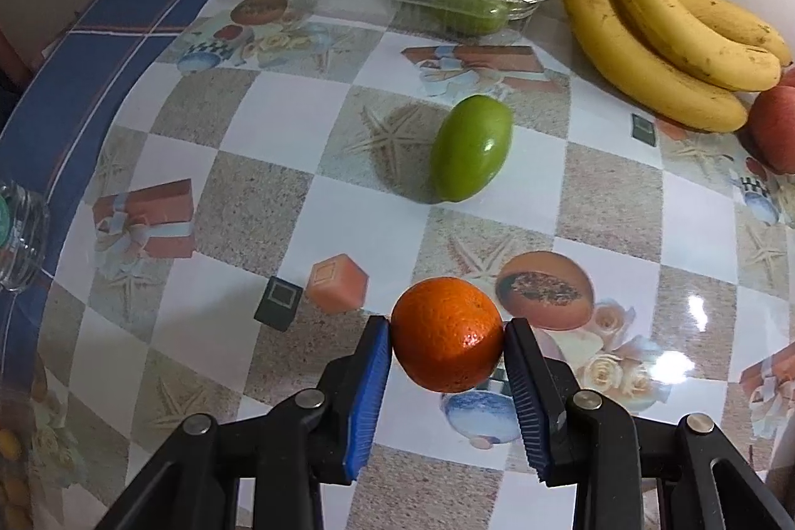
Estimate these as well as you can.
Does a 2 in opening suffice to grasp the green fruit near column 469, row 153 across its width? Yes.
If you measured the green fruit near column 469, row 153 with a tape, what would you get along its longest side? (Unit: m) Roughly 0.056 m.
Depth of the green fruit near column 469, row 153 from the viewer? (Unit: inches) I'd say 7.0 in.
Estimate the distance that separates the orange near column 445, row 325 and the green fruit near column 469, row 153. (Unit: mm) Just about 94 mm.
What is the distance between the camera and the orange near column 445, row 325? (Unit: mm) Close to 108 mm.
